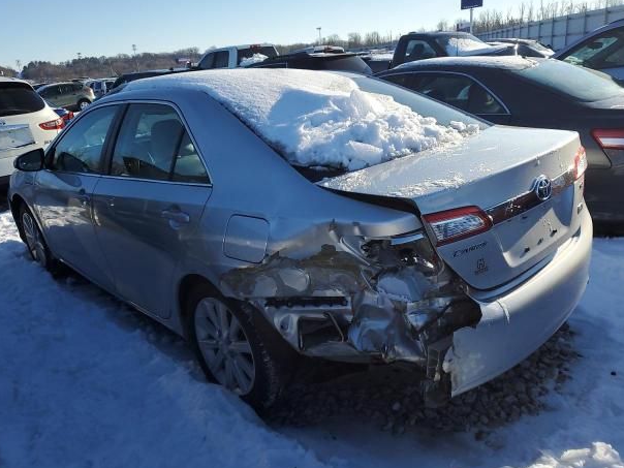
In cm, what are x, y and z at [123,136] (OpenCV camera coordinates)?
(-116, -60, 334)

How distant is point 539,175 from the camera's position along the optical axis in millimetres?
2416

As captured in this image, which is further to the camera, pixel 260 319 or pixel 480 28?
pixel 480 28

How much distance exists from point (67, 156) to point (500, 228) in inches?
125

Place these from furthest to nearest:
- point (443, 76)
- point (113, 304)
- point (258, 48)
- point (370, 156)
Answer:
point (258, 48), point (443, 76), point (113, 304), point (370, 156)

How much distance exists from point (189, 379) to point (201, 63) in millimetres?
12782

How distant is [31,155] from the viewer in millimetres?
4331

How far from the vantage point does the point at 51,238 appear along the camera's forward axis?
4.42 meters

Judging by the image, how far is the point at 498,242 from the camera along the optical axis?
2.23 metres

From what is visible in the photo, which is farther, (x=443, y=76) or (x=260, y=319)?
(x=443, y=76)

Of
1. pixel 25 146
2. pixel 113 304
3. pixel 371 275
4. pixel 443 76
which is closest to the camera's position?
pixel 371 275

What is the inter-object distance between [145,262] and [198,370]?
26.9 inches

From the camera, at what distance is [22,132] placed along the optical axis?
717cm

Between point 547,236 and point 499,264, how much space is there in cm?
43

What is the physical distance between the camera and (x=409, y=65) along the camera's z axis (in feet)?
18.6

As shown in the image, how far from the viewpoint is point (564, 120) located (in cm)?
436

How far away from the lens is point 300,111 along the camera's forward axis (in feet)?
9.04

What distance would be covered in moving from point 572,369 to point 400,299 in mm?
1429

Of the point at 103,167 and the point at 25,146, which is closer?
the point at 103,167

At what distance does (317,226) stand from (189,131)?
105cm

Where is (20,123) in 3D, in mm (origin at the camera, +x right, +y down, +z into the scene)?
(-3839, -1454, 7154)

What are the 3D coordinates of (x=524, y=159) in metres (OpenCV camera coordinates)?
(0.92, -0.32, 2.39)

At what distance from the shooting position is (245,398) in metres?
2.71
